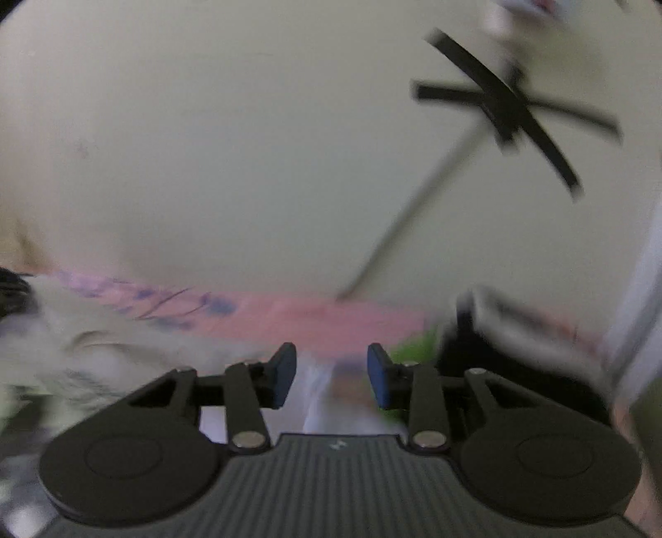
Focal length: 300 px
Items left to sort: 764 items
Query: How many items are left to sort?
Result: There are 764 items left to sort.
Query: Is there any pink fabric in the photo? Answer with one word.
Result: Yes
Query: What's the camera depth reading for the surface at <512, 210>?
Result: 26.7 cm
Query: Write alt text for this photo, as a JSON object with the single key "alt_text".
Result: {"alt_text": "Blurry view over a dark gripper towards a pale wall, with pink patterned fabric, white material and a grey pole topped by black crossed arms."}
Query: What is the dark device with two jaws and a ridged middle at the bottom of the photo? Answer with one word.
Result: Gripper
